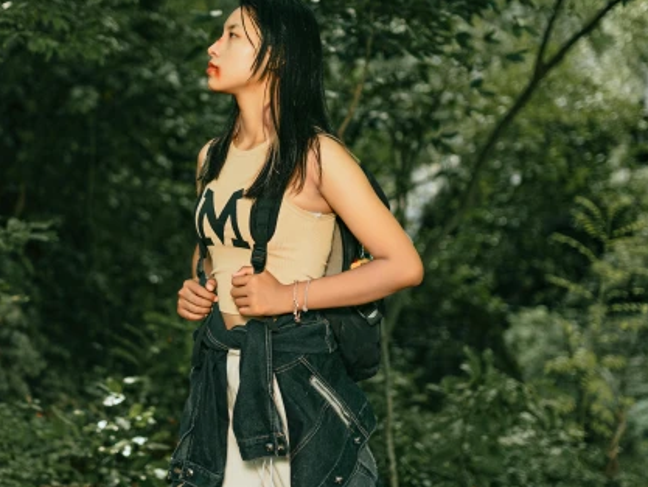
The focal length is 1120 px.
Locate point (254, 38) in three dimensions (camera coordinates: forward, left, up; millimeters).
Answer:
(3023, 189, 555)

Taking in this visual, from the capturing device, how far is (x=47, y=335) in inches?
344

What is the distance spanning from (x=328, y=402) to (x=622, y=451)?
782cm

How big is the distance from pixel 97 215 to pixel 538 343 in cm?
555

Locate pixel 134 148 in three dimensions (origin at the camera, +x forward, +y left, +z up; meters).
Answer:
(9.20, 1.57, 0.79)

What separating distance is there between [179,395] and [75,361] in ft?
7.59

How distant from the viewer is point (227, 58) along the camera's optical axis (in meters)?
3.01

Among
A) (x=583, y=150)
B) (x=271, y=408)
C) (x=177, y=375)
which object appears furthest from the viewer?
(x=583, y=150)

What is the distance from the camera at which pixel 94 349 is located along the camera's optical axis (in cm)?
902

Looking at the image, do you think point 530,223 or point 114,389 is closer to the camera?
point 114,389

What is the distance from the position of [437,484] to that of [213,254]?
3.72 meters

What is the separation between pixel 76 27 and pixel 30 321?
3.17m

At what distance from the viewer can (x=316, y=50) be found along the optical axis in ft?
10.2

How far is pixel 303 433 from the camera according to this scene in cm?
290

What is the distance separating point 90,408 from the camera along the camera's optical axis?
6327mm

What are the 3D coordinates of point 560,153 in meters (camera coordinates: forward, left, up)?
(11.03, -2.26, 0.87)

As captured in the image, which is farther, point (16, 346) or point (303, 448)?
point (16, 346)

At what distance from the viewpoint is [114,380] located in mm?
5839

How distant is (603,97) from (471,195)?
5.88 meters

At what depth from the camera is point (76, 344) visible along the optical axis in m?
8.95

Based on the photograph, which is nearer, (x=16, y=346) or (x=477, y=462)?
(x=477, y=462)

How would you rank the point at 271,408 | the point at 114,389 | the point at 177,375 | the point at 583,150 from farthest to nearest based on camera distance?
the point at 583,150 > the point at 177,375 > the point at 114,389 > the point at 271,408

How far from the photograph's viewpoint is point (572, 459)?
7.50 meters
